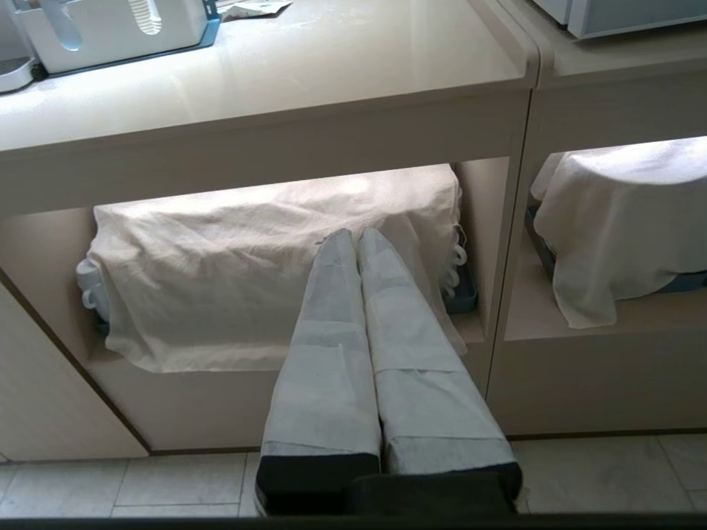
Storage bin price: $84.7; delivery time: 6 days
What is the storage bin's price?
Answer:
$84.7
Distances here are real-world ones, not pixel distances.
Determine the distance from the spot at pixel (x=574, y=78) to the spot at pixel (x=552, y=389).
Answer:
That's roughly 0.681 metres.
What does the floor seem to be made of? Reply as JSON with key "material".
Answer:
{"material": "tile"}
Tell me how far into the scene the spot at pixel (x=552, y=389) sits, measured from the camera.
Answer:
That's 1.034 metres.
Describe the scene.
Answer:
A gripper with two long, pale, wrapped fingers points toward a beige cabinet with open compartments. Light-coloured cloths are draped over items in the compartments, and some containers sit on top. Pale flooring is visible at the bottom.
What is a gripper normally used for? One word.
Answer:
Grasping
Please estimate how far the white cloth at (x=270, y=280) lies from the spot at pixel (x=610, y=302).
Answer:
The distance is about 0.633 metres.
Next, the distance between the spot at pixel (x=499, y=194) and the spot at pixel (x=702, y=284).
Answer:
~0.528 metres
